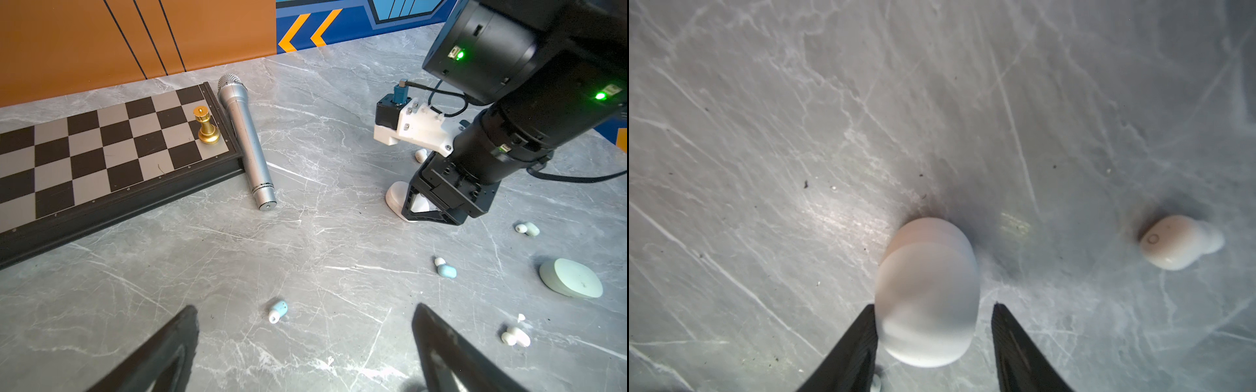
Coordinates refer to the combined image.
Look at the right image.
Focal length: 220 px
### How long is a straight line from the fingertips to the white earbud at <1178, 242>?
I estimate 10 cm.

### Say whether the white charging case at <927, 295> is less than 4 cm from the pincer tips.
Yes

